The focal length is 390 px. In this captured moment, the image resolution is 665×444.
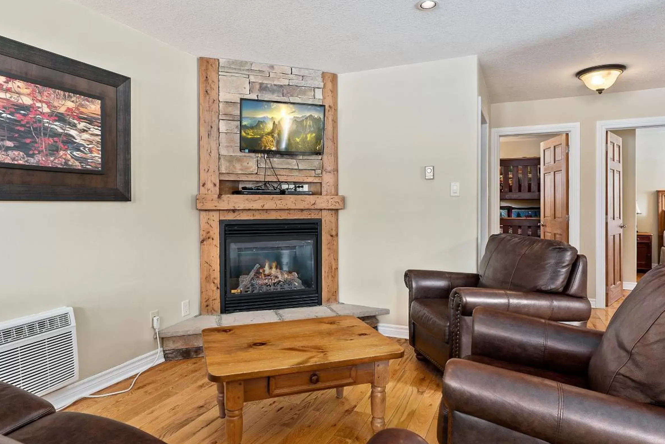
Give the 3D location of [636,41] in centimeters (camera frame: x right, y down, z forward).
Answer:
(225, -134, 289)

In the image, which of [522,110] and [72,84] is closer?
[72,84]

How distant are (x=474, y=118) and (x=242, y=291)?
2.45 meters

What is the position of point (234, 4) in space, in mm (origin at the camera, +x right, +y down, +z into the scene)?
(-593, -1329, 2369)

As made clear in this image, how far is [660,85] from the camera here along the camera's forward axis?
396cm

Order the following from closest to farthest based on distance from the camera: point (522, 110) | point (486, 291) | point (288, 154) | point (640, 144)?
1. point (486, 291)
2. point (288, 154)
3. point (522, 110)
4. point (640, 144)

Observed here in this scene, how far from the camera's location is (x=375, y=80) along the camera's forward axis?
3.53 metres

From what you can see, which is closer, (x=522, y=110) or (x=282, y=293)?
(x=282, y=293)

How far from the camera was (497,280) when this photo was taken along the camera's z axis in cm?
269

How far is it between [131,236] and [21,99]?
3.37ft

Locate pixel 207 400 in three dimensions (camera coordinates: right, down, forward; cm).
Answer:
(-74, 105, 232)

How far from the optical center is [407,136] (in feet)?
11.3

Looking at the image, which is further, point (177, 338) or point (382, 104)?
point (382, 104)

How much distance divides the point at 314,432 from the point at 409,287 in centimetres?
131

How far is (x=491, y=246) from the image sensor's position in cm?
299

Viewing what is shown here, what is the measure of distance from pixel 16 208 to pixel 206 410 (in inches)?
59.5

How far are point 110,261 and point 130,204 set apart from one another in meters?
0.41

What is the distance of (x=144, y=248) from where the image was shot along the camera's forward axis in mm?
2829

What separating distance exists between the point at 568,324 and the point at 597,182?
294 cm

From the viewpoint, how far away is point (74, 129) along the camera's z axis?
235 cm

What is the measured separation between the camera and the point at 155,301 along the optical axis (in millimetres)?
2922

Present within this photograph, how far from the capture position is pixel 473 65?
3198mm

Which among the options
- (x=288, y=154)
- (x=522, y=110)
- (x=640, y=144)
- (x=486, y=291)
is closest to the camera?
(x=486, y=291)
